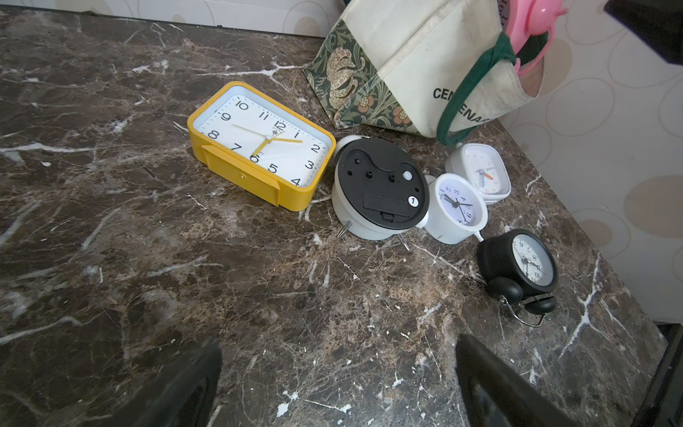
Tracing a straight line with your finger from the white square clock seen at <481, 171> toward the yellow rectangular clock seen at <258, 148>, do you move right or left? left
If the image is split into two equal columns numbered 0 and 1 from the right, which holds the black twin-bell clock seen at <522, 265>, column 1 or column 0? column 0
If the grey round clock seen at <381, 189> is dragged toward the black twin-bell clock seen at <522, 265>, which side of the grey round clock seen at <381, 189> trails, right or left? left
If a cloth were dragged sideways across the view toward the left, which would be the final one it met, the yellow rectangular clock seen at <258, 148> or the small white round clock seen at <458, 207>? the yellow rectangular clock
